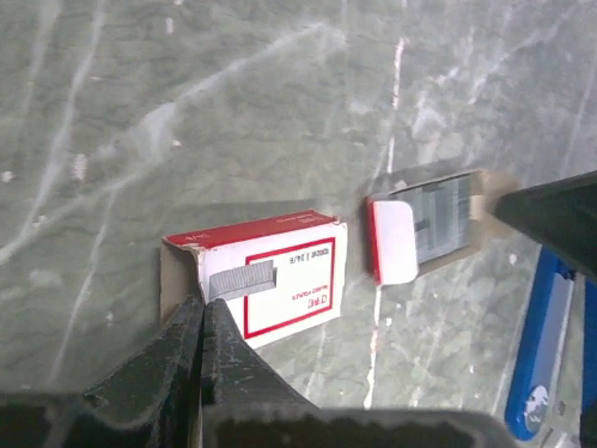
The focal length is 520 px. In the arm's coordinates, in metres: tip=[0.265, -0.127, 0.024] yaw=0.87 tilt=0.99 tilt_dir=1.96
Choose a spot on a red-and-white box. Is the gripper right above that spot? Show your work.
Red-and-white box: at (284, 286)
Spot straight below the gripper: (170, 298)
Gap right in the picture ≈ 0.032 m
Gap up in the picture ≈ 0.004 m
Picture right, in the arm's axes = (cos(yaw), sin(yaw)) = (cos(0.87), sin(0.87)) = (0.645, 0.764)
Picture up, in the arm's axes = (-sin(yaw), cos(yaw)) = (-0.764, 0.645)
Move = gap right × picture right + gap up × picture up = 0.032 × (0.645, 0.764) + 0.004 × (-0.764, 0.645) = (0.018, 0.027) m
Goal = tip + move = (0.265, -0.127) + (0.018, 0.027) = (0.283, -0.100) m
Length of the move = √(0.018² + 0.027²) = 0.032 m
Lined up (within 0.02 m)? 0.032 ≥ 0.02, so no
